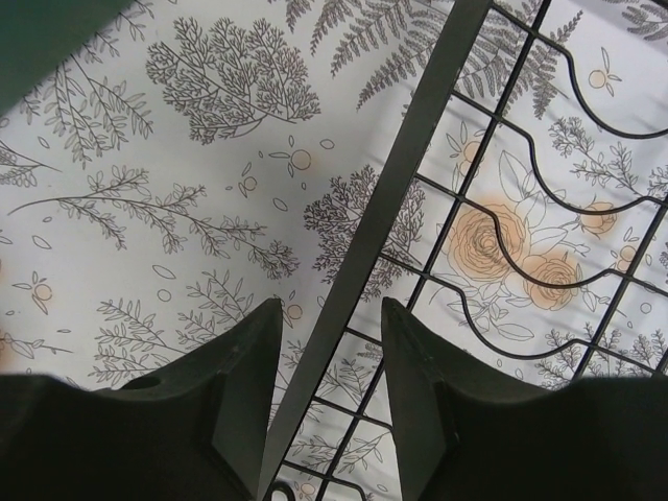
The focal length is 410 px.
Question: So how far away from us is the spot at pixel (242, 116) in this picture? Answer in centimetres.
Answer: 18 centimetres

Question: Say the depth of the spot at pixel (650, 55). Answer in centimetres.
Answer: 19 centimetres

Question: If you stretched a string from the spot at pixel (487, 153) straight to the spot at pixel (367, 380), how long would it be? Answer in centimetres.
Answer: 13 centimetres

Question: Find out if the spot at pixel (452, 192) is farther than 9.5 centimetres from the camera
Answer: Yep

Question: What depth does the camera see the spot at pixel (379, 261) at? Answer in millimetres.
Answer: 198 millimetres

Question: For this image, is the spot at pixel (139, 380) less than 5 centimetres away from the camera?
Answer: Nope

